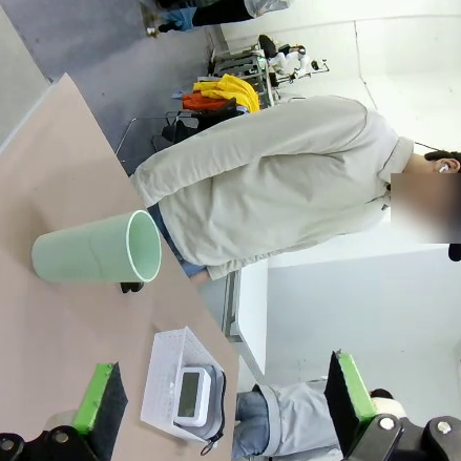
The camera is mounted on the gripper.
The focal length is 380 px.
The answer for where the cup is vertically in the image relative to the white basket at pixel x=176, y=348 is up.
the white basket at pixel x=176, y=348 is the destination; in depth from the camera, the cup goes farther
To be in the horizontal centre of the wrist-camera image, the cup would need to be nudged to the right.
